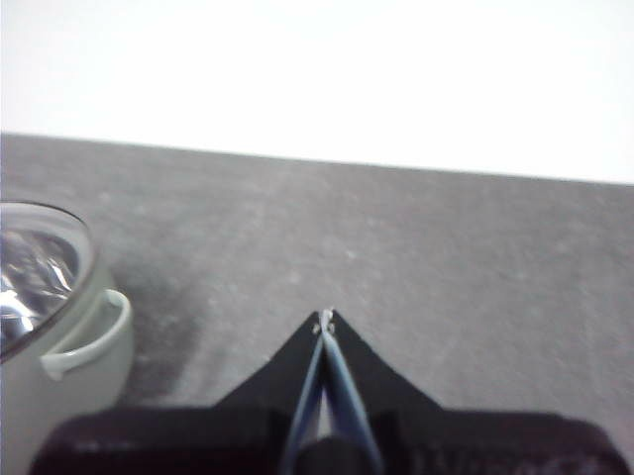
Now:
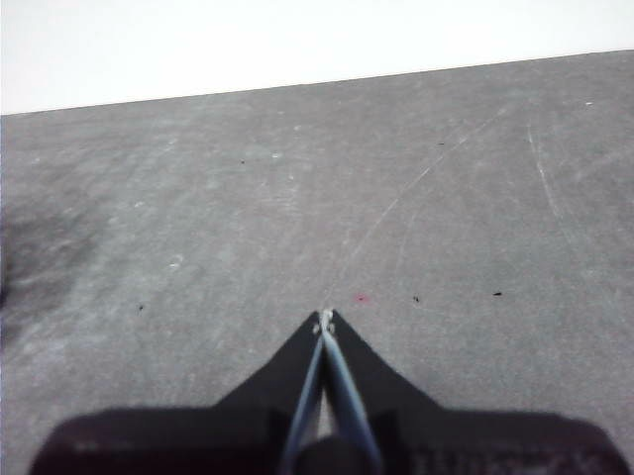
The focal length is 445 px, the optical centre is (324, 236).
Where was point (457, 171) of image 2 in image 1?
[514, 313]
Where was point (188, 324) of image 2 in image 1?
hidden
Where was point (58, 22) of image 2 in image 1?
[171, 74]
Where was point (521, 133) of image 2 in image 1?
[577, 277]
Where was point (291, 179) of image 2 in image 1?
[364, 286]
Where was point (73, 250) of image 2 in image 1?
[179, 329]
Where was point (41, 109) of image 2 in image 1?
[140, 142]
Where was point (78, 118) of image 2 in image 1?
[175, 162]
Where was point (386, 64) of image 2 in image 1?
[459, 159]
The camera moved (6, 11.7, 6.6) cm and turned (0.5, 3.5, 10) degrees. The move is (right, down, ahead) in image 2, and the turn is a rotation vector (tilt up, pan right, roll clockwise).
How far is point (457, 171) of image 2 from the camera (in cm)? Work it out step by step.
Match in image 1: (514, 313)
Lens distortion: small
With the camera's turn undone = (514, 313) rotated by (-0.5, -3.5, -10) degrees = (493, 284)
Shift in y = 284 - 171 = 113 px
Pixels from centre = 284 - 236 = 48 px
Depth = (focal length * move down - pixels from centre * move ahead) / shift = (445 * 11.7 - 48 * 6.6) / 113 = (5206.5 - 316.8) / 113 = 4889.7 / 113 = 43.3 cm
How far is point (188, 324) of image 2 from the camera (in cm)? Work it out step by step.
Match in image 1: hidden, so can't triangulate
Depth ≈ 30.5 cm
